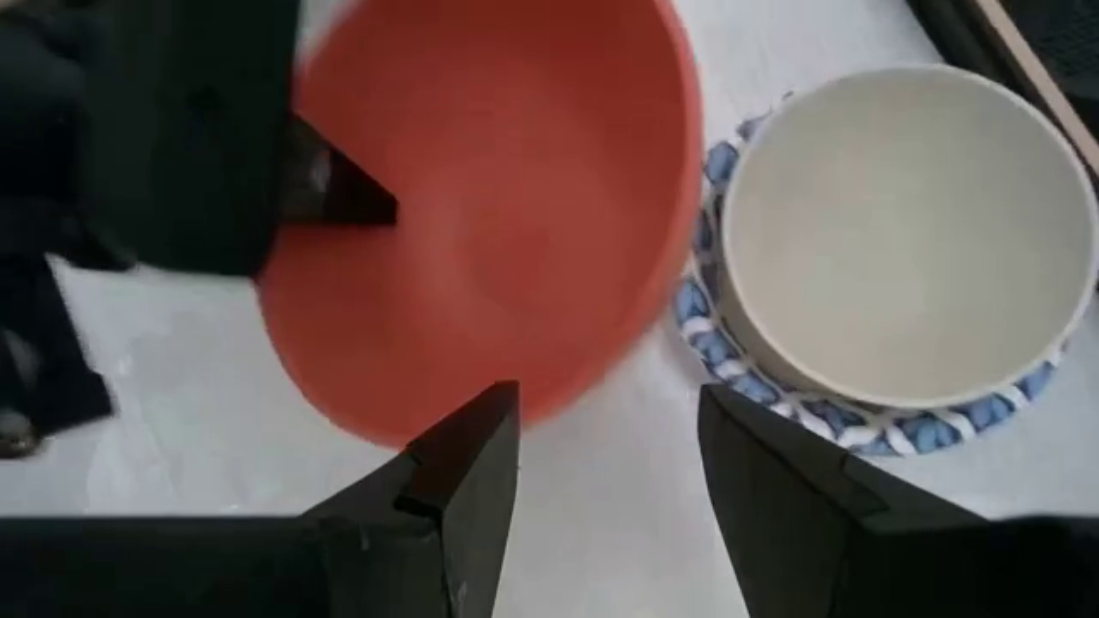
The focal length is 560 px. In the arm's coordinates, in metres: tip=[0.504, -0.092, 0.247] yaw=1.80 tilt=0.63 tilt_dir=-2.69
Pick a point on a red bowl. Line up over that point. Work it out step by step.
Red bowl: at (421, 301)
Going straight down, the gripper lands at: (635, 441)
Gap right in the picture ≈ -0.080 m
Gap up in the picture ≈ 0.050 m
Picture right, in the arm's axes = (cos(yaw), sin(yaw)) = (cos(1.80), sin(1.80)) = (-0.227, 0.974)
Picture up, in the arm's axes = (-sin(yaw), cos(yaw)) = (-0.974, -0.227)
Move = gap right × picture right + gap up × picture up = -0.080 × (-0.227, 0.974) + 0.050 × (-0.974, -0.227) = (-0.031, -0.089) m
Goal = tip + move = (0.504, -0.092) + (-0.031, -0.089) = (0.473, -0.181) m
Distance to move = √((-0.031)² + (-0.089)²) = 0.094 m
Lined up before the move (within 0.02 m)? 0.094 ≥ 0.02, so no
